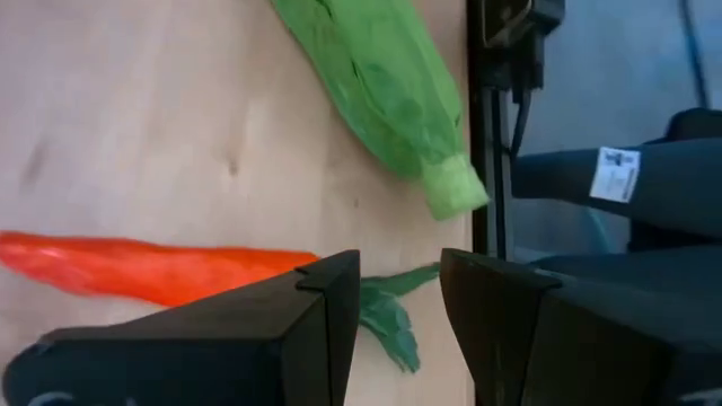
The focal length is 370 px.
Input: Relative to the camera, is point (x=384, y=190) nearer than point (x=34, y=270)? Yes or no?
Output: No
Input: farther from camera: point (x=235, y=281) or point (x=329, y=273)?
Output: point (x=235, y=281)
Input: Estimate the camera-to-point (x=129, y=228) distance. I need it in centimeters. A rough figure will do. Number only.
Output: 18
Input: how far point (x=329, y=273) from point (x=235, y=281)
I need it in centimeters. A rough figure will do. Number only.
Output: 10
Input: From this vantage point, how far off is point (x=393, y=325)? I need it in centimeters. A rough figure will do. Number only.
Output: 21
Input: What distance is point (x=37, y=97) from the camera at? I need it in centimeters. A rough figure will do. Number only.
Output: 18
